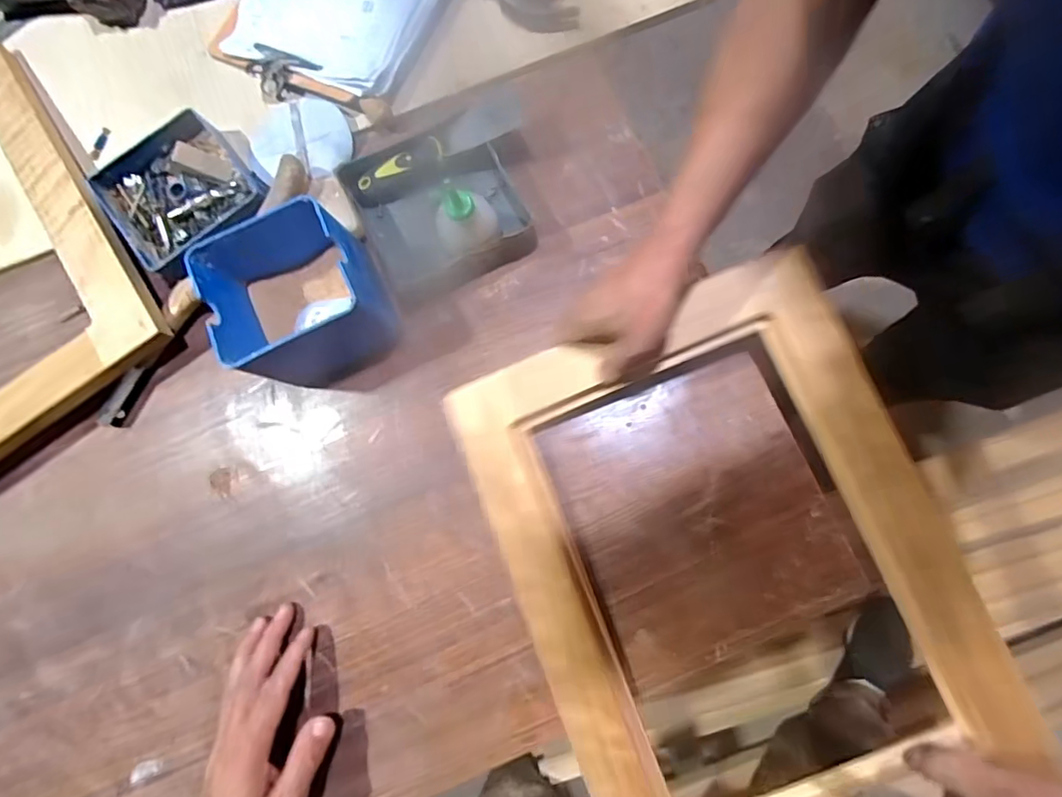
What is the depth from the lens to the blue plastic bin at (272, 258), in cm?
47.8
